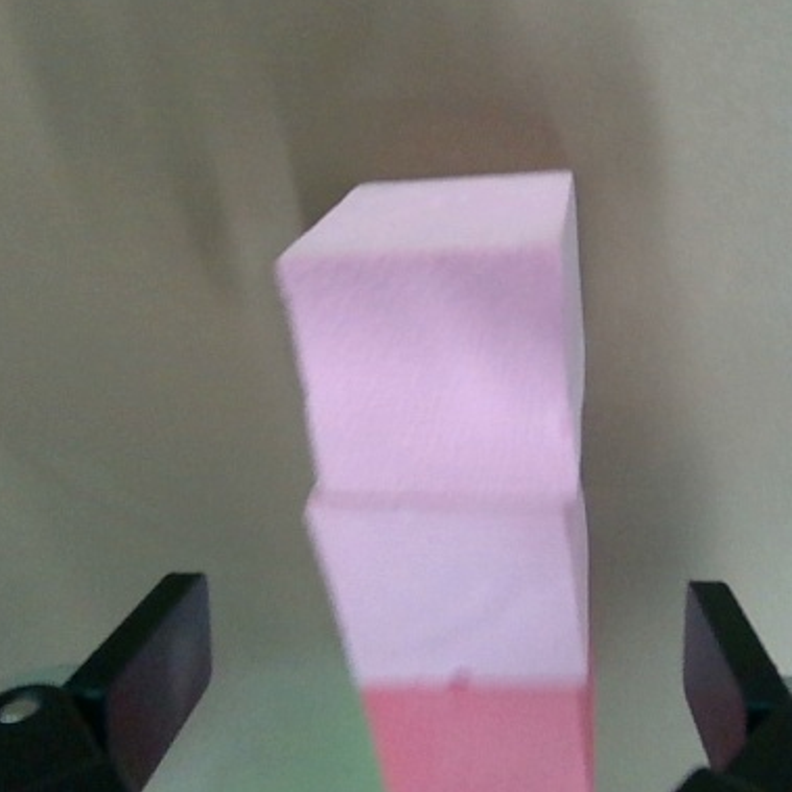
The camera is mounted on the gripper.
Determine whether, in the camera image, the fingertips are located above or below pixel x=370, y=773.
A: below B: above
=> B
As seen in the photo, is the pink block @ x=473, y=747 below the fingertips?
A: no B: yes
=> B
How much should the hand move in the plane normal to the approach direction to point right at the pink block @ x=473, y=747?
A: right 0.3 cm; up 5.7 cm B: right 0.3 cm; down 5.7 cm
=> B
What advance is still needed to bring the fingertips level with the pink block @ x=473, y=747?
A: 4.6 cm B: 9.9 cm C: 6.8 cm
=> A
